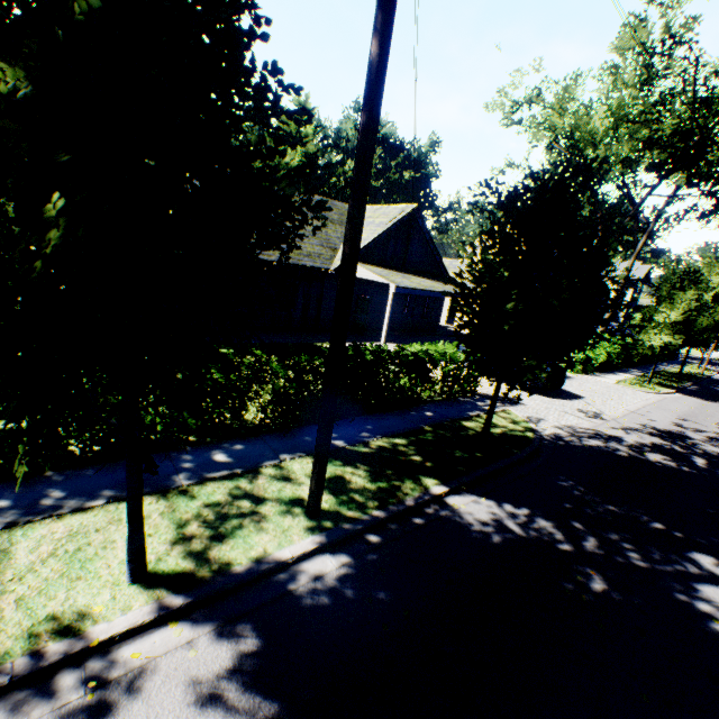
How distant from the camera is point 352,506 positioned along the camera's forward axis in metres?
5.93

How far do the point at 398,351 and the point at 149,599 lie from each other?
8.21 metres

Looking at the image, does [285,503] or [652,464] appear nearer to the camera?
[285,503]

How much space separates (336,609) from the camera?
425 centimetres

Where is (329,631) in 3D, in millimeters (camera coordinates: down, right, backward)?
(3012, -329, -3975)

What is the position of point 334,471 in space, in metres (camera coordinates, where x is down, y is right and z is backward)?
(2.12, -0.48, -6.82)

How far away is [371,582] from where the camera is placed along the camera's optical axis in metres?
4.68

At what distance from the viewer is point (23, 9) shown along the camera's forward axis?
1.76 metres

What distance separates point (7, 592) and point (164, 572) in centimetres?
145

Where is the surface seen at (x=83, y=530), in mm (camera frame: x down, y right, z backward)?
(2202, -3545, -4621)

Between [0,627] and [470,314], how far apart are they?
8589 millimetres

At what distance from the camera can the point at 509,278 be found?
6.45m

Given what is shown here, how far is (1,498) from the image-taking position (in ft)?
16.2

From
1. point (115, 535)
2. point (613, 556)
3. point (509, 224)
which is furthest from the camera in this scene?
point (509, 224)

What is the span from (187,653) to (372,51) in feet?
21.7

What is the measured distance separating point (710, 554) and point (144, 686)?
343 inches

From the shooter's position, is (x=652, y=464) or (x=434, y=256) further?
(x=434, y=256)

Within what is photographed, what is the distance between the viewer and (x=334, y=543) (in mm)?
5188

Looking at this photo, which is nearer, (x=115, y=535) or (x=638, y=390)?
(x=115, y=535)

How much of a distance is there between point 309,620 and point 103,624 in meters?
2.06

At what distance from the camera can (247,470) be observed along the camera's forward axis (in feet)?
21.1

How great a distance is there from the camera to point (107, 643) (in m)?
3.49

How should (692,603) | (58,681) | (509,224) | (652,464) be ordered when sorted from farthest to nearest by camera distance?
1. (652,464)
2. (509,224)
3. (692,603)
4. (58,681)
